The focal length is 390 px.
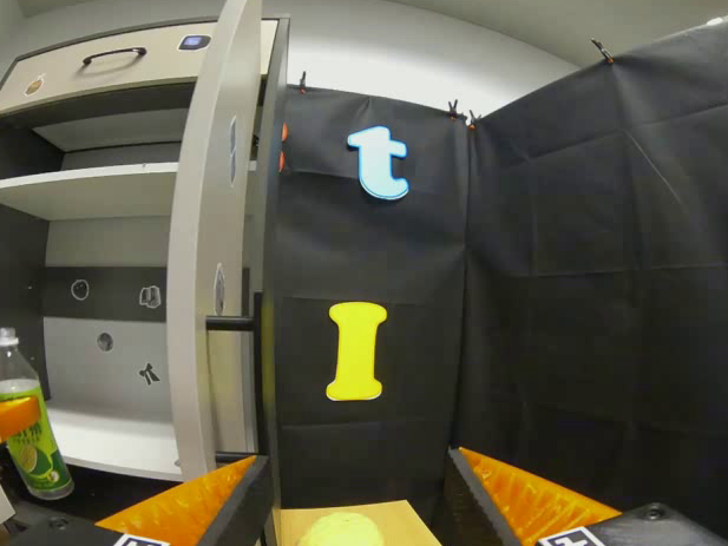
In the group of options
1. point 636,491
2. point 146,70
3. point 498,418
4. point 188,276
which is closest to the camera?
point 188,276

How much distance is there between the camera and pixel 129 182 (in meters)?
0.451

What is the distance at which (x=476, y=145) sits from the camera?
123.9cm

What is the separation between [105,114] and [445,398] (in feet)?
4.031

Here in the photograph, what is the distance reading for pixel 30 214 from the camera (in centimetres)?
52.5

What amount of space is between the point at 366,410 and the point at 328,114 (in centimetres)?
106.1

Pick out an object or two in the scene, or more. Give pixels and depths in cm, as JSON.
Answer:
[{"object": "yellow coaster", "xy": [339, 543], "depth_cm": 53.0}]

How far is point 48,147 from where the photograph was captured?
548 millimetres

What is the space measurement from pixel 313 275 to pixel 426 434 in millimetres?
678

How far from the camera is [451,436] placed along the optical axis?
1124mm

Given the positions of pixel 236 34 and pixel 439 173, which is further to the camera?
pixel 439 173

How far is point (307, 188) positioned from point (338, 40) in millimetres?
1600

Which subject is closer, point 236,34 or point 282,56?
point 236,34

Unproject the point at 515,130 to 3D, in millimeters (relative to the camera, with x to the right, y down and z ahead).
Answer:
(474, -510, 1044)

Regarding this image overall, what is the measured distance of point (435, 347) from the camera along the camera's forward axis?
1.143 metres

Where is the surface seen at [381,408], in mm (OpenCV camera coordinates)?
(56, 464, 1073)

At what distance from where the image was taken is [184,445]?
0.167 metres

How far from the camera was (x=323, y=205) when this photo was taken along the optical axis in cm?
108.1
